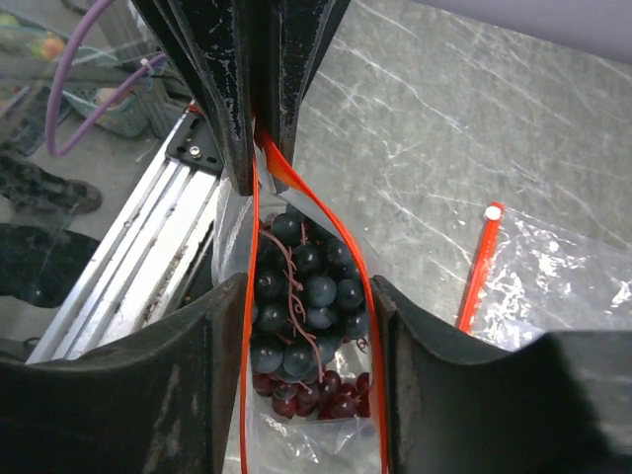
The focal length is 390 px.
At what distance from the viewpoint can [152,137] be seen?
1341 millimetres

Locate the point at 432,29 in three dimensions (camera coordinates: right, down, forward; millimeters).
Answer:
(145, -275, 516)

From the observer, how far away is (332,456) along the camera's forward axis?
31.7 centimetres

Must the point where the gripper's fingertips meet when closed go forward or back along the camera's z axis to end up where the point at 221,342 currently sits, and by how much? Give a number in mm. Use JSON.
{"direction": "back", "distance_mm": 49}

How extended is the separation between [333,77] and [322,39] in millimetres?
390

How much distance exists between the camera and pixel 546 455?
3.8 centimetres

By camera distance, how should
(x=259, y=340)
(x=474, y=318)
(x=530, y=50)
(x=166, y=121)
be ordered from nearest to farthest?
(x=259, y=340) → (x=474, y=318) → (x=530, y=50) → (x=166, y=121)

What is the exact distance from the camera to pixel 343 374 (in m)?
0.34

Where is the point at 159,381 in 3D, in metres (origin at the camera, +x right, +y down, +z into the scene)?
(-0.026, 0.024, 0.062)

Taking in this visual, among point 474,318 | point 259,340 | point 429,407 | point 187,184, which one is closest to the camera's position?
point 429,407

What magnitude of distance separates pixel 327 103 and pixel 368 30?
0.14m

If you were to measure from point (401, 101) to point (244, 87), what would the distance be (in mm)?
394

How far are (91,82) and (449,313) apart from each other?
885 mm

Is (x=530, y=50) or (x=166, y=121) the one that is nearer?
(x=530, y=50)

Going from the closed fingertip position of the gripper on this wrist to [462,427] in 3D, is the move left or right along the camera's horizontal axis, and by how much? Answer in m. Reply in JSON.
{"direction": "right", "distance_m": 0.024}

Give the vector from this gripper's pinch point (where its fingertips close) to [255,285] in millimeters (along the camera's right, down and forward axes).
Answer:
(-34, 11, 63)

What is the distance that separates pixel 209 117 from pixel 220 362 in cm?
8.5

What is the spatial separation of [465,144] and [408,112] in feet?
0.25

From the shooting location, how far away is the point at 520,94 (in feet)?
1.58

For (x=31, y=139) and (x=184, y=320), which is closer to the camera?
(x=184, y=320)

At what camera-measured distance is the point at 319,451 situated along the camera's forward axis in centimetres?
31.7

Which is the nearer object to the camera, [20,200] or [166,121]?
[20,200]

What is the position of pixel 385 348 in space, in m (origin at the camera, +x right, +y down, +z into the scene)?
(0.016, 0.030, 0.101)

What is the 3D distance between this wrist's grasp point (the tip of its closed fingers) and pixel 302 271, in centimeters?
7.6

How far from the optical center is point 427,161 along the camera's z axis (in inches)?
17.06

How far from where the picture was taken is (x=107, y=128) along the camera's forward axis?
1.33 m

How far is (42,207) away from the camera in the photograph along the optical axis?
381mm
